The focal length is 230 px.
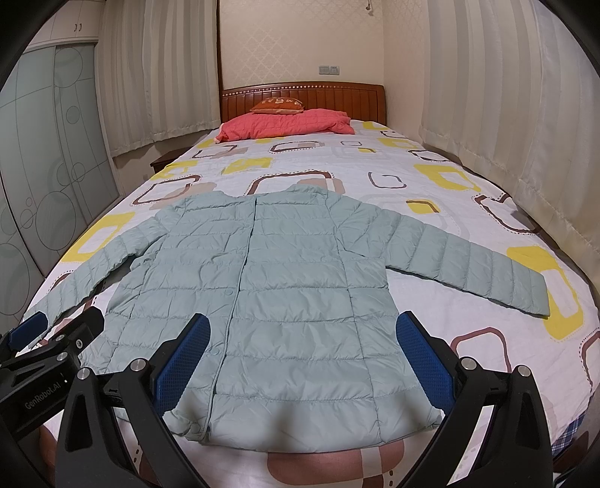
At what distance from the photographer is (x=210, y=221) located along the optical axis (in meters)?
0.469

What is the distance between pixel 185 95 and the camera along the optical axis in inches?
56.06

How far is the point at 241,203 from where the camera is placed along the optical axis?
1.679ft

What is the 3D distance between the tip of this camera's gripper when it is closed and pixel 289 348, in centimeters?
13.2

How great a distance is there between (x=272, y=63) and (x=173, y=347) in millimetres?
2071

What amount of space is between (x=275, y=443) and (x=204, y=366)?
0.114 m

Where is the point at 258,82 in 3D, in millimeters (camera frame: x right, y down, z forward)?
(-370, -1406, 1501)

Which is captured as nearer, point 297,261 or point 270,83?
point 297,261

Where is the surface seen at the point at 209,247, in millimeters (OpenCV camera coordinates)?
(-167, -9, 389)

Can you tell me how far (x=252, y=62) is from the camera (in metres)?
1.381

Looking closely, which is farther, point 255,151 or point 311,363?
point 255,151

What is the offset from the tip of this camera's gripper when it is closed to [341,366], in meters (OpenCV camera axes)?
(0.039, 0.084, 0.095)

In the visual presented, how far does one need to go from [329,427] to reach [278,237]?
31.8 cm

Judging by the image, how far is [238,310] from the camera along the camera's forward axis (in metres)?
0.281

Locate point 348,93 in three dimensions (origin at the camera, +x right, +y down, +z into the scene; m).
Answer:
(0.370, -1.295, 1.530)

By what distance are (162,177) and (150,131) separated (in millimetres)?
1284

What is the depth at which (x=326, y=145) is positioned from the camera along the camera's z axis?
1023mm

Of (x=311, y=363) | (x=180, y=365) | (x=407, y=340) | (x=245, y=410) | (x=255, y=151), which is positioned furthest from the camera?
(x=255, y=151)

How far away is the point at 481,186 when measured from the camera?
24.83 inches

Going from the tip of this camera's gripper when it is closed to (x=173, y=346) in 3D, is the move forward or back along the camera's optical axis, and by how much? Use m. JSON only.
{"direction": "back", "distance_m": 0.053}

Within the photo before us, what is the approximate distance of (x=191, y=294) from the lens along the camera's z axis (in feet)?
0.990

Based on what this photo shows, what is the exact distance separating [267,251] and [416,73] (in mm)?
1426

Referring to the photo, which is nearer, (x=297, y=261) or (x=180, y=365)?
(x=180, y=365)

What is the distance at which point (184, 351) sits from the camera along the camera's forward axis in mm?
78

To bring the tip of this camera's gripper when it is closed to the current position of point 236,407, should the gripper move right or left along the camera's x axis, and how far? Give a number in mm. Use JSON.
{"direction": "left", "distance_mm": 63}

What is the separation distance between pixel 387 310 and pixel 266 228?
26.9 cm

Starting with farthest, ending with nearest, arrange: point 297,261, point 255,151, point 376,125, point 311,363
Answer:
point 376,125
point 255,151
point 297,261
point 311,363
